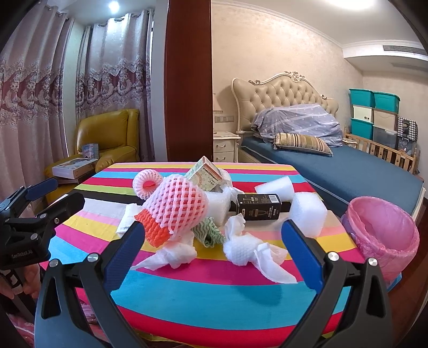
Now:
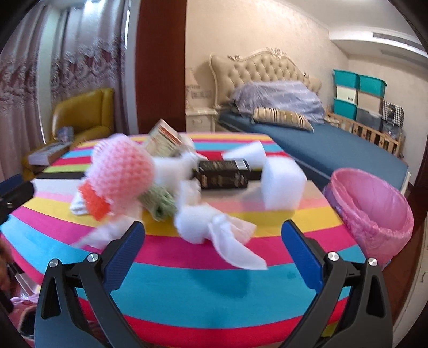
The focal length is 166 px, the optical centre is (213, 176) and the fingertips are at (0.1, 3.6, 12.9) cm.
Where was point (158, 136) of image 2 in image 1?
[201, 171]
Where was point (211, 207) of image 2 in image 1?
[253, 236]
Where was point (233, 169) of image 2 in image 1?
[267, 203]
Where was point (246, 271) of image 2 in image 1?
[280, 286]
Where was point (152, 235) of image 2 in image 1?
[201, 258]
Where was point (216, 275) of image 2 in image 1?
[257, 290]
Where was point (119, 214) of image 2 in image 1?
[175, 241]
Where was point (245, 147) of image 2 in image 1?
[276, 181]
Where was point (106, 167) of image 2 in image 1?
[168, 202]
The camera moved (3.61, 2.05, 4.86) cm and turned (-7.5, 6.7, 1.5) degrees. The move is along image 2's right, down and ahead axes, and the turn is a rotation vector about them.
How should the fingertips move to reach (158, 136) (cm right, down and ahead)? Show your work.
In image 1: (201, 171)
Lens distortion: too large to triangulate
Depth by eye ≈ 28.4 cm
Right of the camera ≈ -10.1 cm
Down from the camera ≈ -7.3 cm
Offset = (right, down, depth) - fingertips = (-10.1, -7.3, 28.4) - (0.1, 3.6, 12.9) = (-10.2, -10.9, 15.5) cm
If I closed now, would that point be between the fingertips? no
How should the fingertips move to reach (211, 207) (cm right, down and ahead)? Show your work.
In image 1: (253, 236)
Lens distortion: too large to triangulate
Depth by eye ≈ 19.8 cm
Right of the camera = (x - centre x) · depth / focal length = (211 - 213) · 19.8 / 166 = -0.2 cm
Down from the camera = (y - centre y) · depth / focal length = (207 - 176) · 19.8 / 166 = 3.7 cm
Offset = (right, down, depth) - fingertips = (-0.2, 3.7, 19.8) - (0.1, 3.6, 12.9) = (-0.3, 0.1, 6.9) cm
If I closed now, would that point be between the fingertips? no
